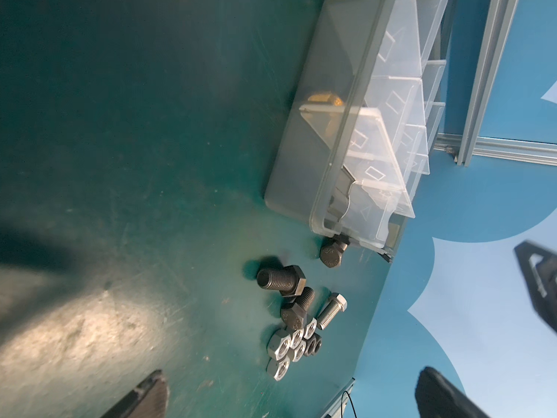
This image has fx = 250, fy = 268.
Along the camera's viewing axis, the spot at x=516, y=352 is twenty-one inches out.
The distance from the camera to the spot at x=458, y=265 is twenty-four inches.
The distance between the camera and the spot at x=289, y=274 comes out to eight inches.
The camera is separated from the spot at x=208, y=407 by seven inches.
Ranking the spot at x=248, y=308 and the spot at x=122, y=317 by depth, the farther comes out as the spot at x=248, y=308.
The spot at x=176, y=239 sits five inches from the camera.
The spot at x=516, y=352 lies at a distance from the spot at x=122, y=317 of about thirty-one inches.
